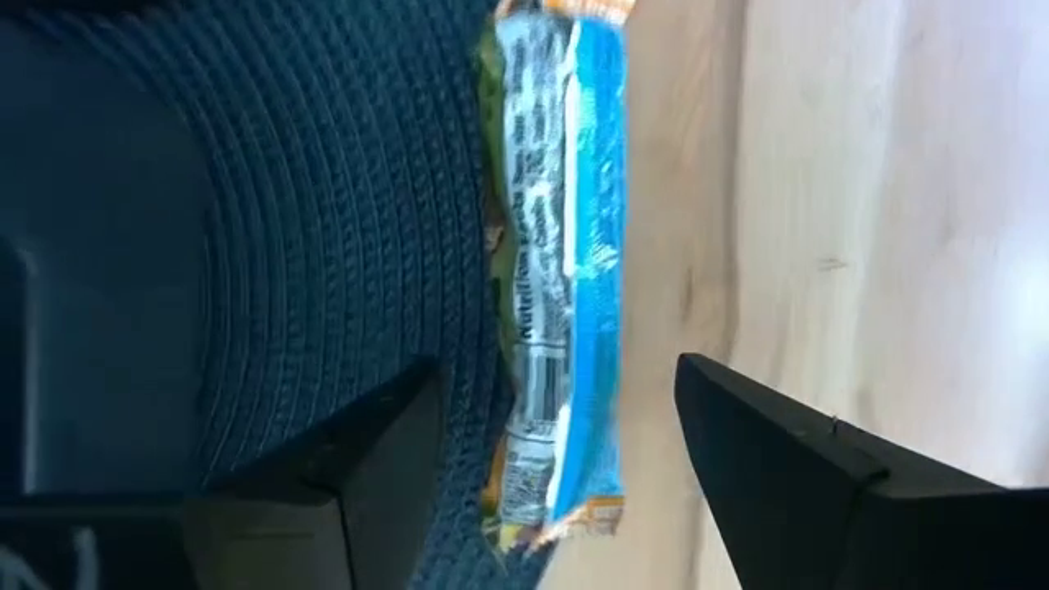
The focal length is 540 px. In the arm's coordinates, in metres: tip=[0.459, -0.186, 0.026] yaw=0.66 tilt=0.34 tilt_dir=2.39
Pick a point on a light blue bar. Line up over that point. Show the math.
Light blue bar: pixel (561, 279)
Going straight down, the gripper lands at: (573, 382)
Offset right in the picture ≈ -0.003 m
Offset up in the picture ≈ 0.020 m
Picture right, in the arm's axes = (cos(yaw), sin(yaw)) = (cos(0.66), sin(0.66)) = (0.790, 0.613)
Picture up, in the arm's axes = (-sin(yaw), cos(yaw)) = (-0.613, 0.790)
Move = offset right × picture right + offset up × picture up = -0.003 × (0.790, 0.613) + 0.020 × (-0.613, 0.790) = (-0.015, 0.014) m
Target = tip + move = (0.459, -0.186) + (-0.015, 0.014) = (0.444, -0.172) m
Distance to move = √((-0.015)² + 0.014²) = 0.021 m
Lined up before the move (within 0.02 m)? 0.021 ≥ 0.02, so no
